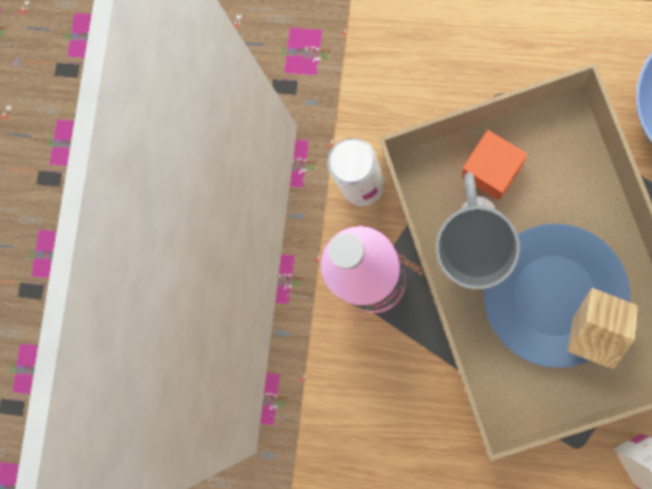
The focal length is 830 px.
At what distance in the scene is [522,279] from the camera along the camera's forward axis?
3.184 ft

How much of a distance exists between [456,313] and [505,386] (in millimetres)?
102

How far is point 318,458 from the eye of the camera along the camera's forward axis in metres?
0.98

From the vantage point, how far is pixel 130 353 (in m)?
1.01

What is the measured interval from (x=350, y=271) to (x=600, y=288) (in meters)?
0.37

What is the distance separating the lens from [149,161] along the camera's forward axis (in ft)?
3.30

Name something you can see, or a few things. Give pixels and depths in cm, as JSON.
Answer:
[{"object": "mug", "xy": [477, 243], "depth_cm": 94.8}, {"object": "can", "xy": [356, 170], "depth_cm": 88.6}]

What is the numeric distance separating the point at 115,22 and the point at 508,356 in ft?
1.89

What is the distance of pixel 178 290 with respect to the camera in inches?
45.68

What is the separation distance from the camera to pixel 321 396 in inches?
39.08

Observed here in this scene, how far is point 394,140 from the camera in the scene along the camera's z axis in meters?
0.96

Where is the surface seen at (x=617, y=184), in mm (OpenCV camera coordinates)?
(348, -71, 973)

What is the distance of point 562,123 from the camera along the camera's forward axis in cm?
99.2

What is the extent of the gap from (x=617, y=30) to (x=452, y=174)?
0.27 metres

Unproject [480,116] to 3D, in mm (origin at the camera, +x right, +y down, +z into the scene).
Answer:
(185, -153, 979)
